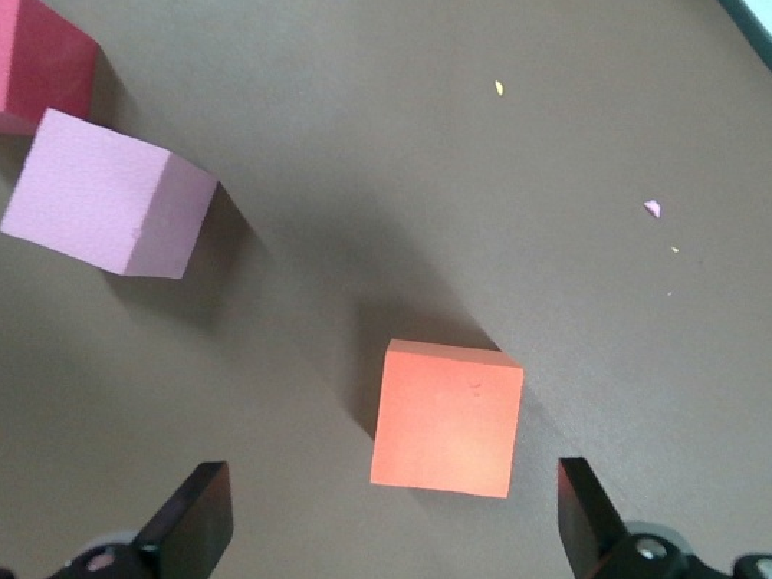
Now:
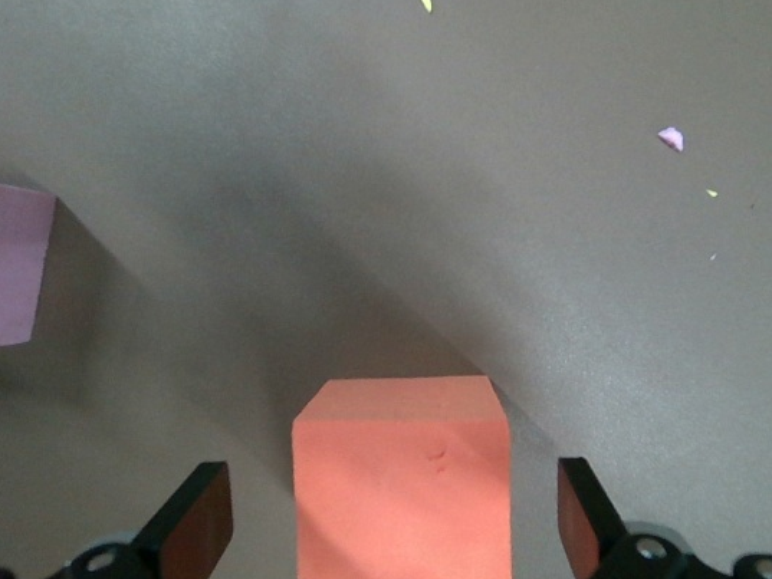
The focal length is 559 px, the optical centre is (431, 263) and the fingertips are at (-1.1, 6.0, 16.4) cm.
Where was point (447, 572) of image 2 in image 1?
[471, 462]
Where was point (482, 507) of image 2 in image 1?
[498, 423]
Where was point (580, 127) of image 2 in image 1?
[592, 190]
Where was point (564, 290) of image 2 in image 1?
[564, 301]
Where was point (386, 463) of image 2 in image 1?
[442, 385]
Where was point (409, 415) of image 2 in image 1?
[460, 358]
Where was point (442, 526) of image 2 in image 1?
[471, 432]
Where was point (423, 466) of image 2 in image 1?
[466, 390]
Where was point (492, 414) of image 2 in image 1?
[513, 366]
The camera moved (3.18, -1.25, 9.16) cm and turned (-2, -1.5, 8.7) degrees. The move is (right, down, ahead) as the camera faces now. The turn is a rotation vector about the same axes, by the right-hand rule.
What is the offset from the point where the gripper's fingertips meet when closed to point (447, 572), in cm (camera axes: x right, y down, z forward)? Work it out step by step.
Match in image 1: (471, 462)
Lens distortion: small
Without the rotation = (471, 462) rotated by (2, 1.5, -8.7) degrees = (513, 432)
Disparity in y = 432 − 572 = -140 px
Pixels from centre = 432 − 263 = 169 px
Depth = (focal length × move down − pixels from centre × move ahead) ÷ disparity = (559 × (-1.25) − 169 × 9.16) ÷ (-140) = (-698.75 − 1548.04) ÷ (-140) = -2246.79 ÷ (-140) = 16.0 cm
Right of the camera = (x − centre x) × depth ÷ focal length = (447 − 431) × 16.0 ÷ 559 = 0.5 cm
Down from the camera = (y − centre y) × depth ÷ focal length = (572 − 263) × 16.0 ÷ 559 = 8.8 cm
From the fingertips = (right, down, depth) − fingertips = (0.5, 8.8, 16.0) − (-1.1, 6.0, 16.4) = (1.6, 2.8, -0.4) cm
Between the fingers? no
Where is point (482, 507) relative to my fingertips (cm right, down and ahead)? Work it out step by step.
Match in image 1: (498, 423)
Lens distortion: small
Without the rotation = (498, 423) rotated by (2, 1.5, -8.7) degrees = (534, 390)
Disparity in y = 390 − 507 = -117 px
Pixels from centre = 390 − 263 = 127 px
Depth = (focal length × move down − pixels from centre × move ahead) ÷ disparity = (559 × (-1.25) − 127 × 9.16) ÷ (-117) = (-698.75 − 1163.32) ÷ (-117) = -1862.07 ÷ (-117) = 15.9 cm
Right of the camera = (x − centre x) × depth ÷ focal length = (482 − 431) × 15.9 ÷ 559 = 1.5 cm
Down from the camera = (y − centre y) × depth ÷ focal length = (507 − 263) × 15.9 ÷ 559 = 6.9 cm
From the fingertips = (right, down, depth) − fingertips = (1.5, 6.9, 15.9) − (-1.1, 6.0, 16.4) = (2.6, 0.9, -0.5) cm
Between the fingers? maybe
